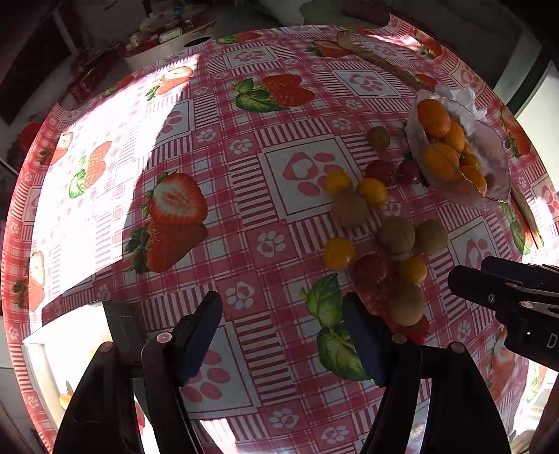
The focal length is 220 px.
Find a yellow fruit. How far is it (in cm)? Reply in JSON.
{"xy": [338, 253], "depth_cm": 12.8}
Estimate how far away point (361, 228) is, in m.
0.149
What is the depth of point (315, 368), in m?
0.121
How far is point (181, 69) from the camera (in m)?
0.237
